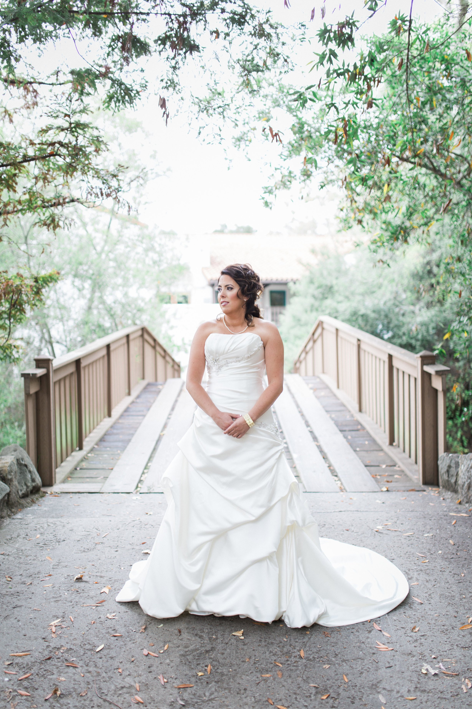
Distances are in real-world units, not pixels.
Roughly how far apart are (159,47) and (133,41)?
0.24 meters

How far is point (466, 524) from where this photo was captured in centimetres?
414

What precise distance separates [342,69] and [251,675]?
382 centimetres

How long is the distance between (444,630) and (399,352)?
3514 millimetres

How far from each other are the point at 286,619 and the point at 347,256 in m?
16.4

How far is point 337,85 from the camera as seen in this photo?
587 centimetres

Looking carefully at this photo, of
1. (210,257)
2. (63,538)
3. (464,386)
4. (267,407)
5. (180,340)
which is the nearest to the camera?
(267,407)

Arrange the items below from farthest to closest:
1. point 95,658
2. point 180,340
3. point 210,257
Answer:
point 210,257 > point 180,340 > point 95,658

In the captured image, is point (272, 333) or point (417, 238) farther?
point (417, 238)

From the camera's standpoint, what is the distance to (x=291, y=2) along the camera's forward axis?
447cm

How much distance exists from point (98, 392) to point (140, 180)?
288 inches

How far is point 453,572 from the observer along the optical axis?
3.37m

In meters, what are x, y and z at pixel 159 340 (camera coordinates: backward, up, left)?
(-15.23, 0.40, 2.12)

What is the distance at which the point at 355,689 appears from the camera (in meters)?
2.29

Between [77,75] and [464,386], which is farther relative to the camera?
[464,386]

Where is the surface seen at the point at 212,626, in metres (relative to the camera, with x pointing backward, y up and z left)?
(-2.79, -1.39, 0.12)

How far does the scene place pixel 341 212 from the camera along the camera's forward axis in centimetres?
683

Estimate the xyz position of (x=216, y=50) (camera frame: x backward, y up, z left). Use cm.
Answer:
(-474, 263, 17)

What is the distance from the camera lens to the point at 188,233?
51.0ft

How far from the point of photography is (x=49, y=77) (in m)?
4.56

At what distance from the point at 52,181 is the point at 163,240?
31.6 ft

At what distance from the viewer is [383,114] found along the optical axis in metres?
5.57

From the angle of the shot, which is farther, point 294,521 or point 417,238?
point 417,238
